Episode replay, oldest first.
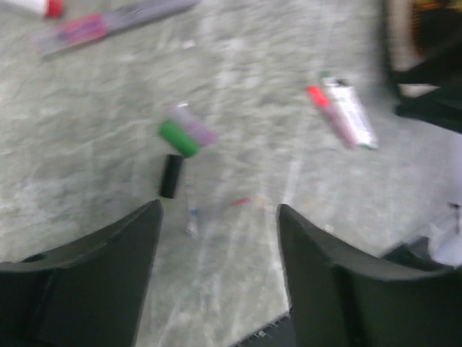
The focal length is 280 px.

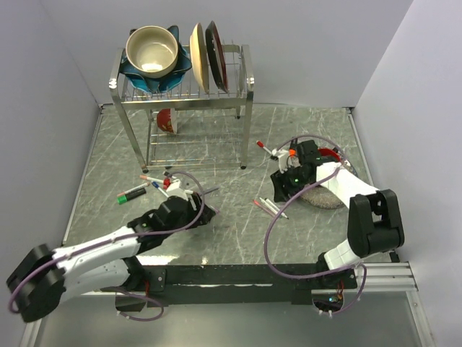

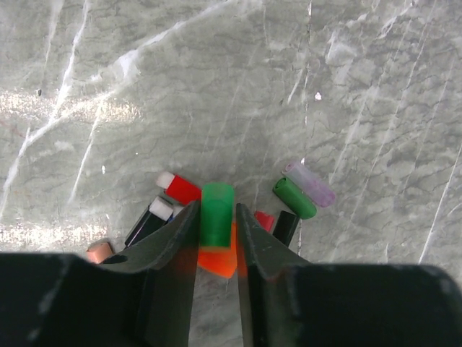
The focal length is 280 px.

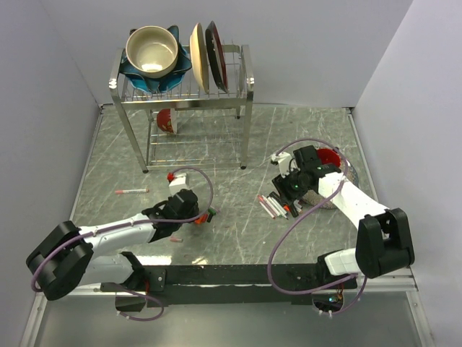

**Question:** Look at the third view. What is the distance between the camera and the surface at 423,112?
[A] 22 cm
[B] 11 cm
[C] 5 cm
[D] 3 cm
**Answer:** [A] 22 cm

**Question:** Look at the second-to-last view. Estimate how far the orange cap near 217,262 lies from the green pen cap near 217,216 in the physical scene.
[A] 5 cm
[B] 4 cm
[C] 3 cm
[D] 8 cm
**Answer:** [A] 5 cm

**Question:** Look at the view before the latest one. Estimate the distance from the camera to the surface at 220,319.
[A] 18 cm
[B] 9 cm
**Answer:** [A] 18 cm

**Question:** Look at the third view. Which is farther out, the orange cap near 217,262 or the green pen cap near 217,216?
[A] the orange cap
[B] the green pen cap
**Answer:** [A] the orange cap

